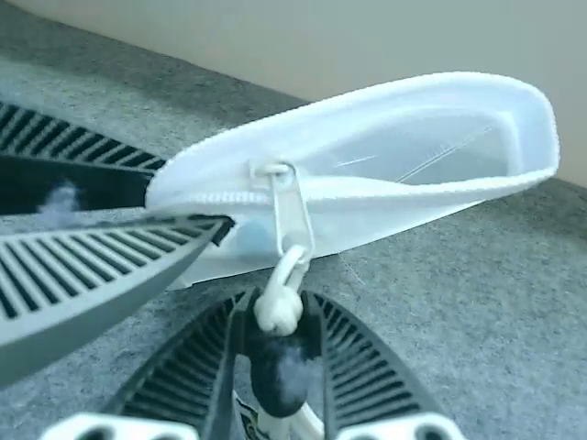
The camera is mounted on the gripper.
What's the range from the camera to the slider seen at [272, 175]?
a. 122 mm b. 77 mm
a.
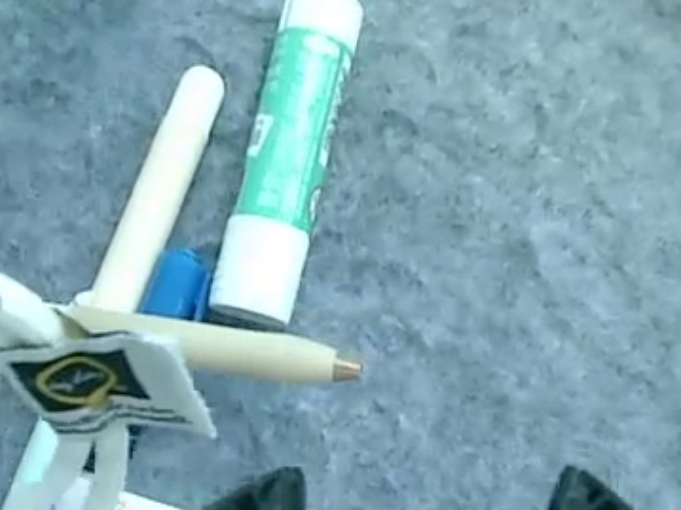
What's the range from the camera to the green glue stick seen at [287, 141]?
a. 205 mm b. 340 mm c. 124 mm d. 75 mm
a.
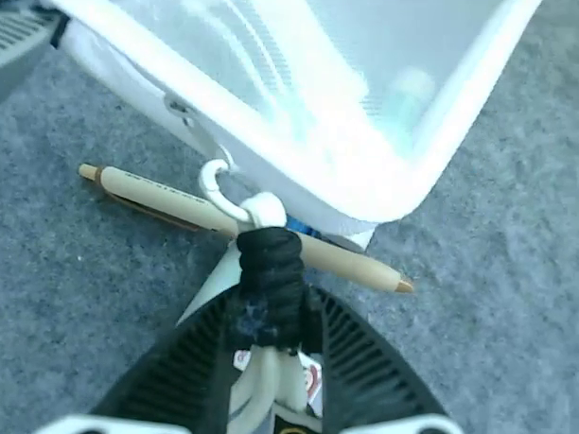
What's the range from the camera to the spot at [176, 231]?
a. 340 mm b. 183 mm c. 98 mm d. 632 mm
b.
